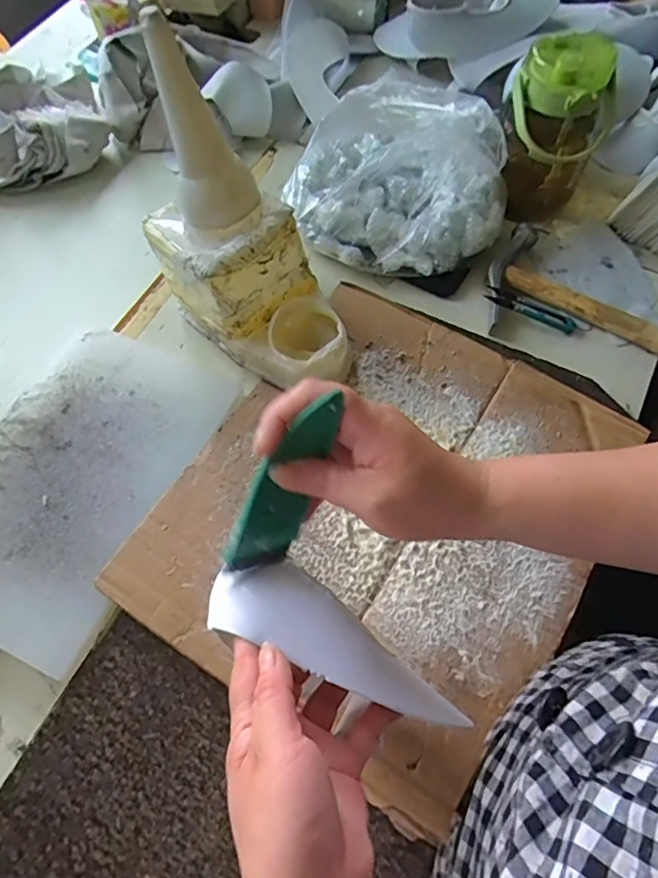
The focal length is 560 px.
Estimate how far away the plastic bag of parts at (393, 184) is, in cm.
60.5
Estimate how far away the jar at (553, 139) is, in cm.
61.7
